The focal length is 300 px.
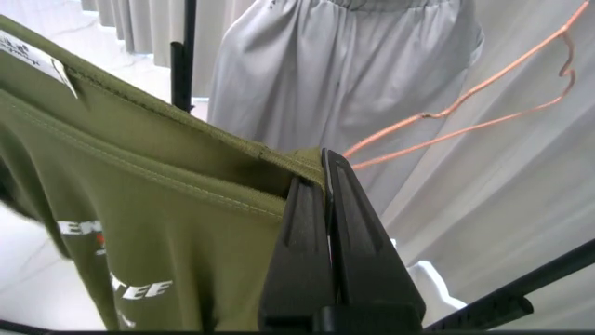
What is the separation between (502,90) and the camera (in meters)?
0.80

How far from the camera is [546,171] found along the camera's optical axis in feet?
2.72

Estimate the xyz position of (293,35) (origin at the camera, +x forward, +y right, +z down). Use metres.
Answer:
(0.334, -0.003, -0.146)

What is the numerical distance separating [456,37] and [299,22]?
18.4 cm

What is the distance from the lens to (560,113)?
2.449ft

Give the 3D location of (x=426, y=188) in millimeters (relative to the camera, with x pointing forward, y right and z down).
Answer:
(1065, 465, 78)

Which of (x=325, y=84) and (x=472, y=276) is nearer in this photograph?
(x=325, y=84)

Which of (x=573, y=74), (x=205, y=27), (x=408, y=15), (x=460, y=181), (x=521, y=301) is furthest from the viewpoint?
(x=205, y=27)

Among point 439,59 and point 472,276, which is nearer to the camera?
point 439,59

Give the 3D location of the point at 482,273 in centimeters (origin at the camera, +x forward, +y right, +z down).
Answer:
(109.4, 69.2, 39.4)

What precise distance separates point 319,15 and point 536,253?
1064mm

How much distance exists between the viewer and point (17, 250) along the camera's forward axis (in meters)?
0.93

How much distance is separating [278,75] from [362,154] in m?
0.22

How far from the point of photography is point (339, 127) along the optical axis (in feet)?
1.50

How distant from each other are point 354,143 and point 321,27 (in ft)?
0.71

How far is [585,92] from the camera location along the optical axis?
27.68 inches

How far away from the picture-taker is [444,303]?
1.23 metres

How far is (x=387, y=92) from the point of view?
0.41 meters

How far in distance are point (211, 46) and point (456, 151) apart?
1.15 m

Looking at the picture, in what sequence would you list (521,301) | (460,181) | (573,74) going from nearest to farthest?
(521,301) < (573,74) < (460,181)

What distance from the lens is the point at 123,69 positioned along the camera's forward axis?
1653 mm

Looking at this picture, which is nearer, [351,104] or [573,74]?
[351,104]

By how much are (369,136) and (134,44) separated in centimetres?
177.8
